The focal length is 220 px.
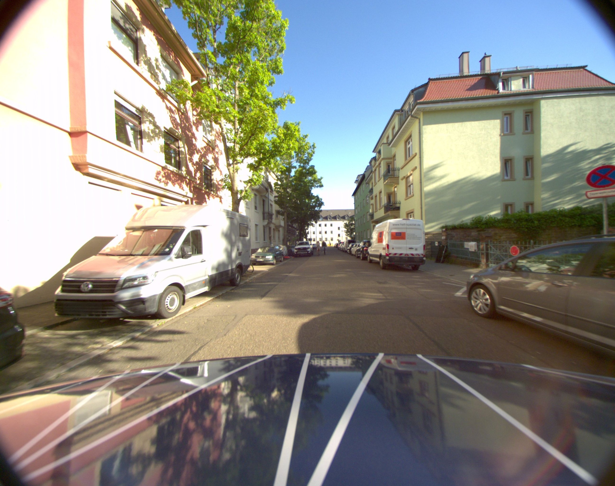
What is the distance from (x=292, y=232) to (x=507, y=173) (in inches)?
1310

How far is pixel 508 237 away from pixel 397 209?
9777mm

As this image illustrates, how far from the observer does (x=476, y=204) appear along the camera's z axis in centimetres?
1589

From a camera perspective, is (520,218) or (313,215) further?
(313,215)

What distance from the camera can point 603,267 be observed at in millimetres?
2582

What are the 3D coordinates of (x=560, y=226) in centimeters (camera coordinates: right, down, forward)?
(1412, -106, 1213)

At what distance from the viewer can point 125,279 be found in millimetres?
4117

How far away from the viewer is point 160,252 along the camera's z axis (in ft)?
20.3

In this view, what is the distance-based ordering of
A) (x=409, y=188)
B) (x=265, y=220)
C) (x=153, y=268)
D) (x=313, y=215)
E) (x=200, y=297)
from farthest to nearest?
(x=313, y=215) → (x=265, y=220) → (x=409, y=188) → (x=200, y=297) → (x=153, y=268)

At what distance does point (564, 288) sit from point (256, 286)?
8.24 meters

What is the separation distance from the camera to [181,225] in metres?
5.53

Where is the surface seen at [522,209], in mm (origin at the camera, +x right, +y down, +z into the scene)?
(12829, -2149, 12950)

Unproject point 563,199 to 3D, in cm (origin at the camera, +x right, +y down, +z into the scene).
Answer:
(1772, -316, 1499)

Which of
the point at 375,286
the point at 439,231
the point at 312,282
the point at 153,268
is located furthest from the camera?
the point at 439,231

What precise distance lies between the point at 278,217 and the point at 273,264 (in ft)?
58.7

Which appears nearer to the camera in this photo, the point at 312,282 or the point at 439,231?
the point at 312,282

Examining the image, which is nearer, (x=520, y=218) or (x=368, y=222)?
(x=520, y=218)

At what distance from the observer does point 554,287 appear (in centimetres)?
289

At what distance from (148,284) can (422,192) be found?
17.7 meters

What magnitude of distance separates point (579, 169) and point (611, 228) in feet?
18.7

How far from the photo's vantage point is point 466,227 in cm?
1292

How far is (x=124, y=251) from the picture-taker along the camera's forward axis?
16.2 ft

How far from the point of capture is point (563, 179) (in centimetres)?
1496
